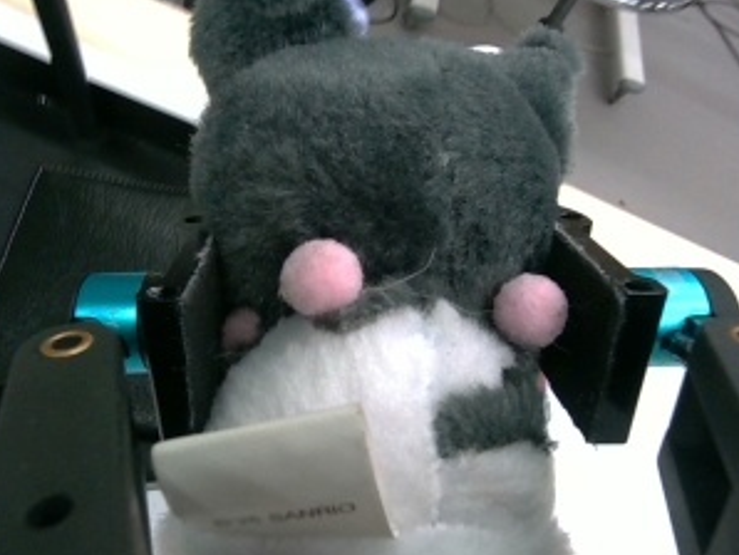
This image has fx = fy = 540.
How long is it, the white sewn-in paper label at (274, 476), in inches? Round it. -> 1 in
